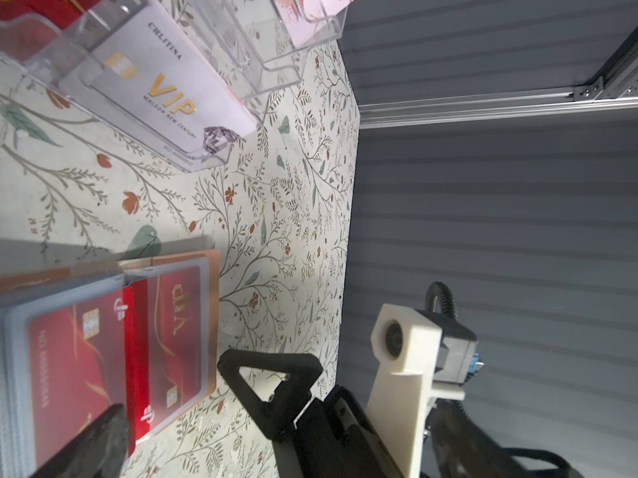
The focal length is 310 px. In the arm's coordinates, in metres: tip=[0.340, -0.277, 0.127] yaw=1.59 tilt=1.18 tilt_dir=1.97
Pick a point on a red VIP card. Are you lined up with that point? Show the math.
Red VIP card: pixel (76, 337)
Spot straight below the gripper: (83, 365)
Gap right in the image ≈ -0.003 m
Gap up in the image ≈ 0.013 m
Image right, in the arm's axes = (cos(yaw), sin(yaw)) = (cos(1.59), sin(1.59)) = (-0.019, 1.000)
Image up, in the arm's axes = (-sin(yaw), cos(yaw)) = (-1.000, -0.019)
Move = gap right × image right + gap up × image up = -0.003 × (-0.019, 1.000) + 0.013 × (-1.000, -0.019) = (-0.013, -0.003) m
Target = tip + move = (0.340, -0.277) + (-0.013, -0.003) = (0.327, -0.280) m
Length of the move = √((-0.013)² + (-0.003)²) = 0.013 m
Lined up (within 0.02 m)? 0.013 < 0.02, so yes
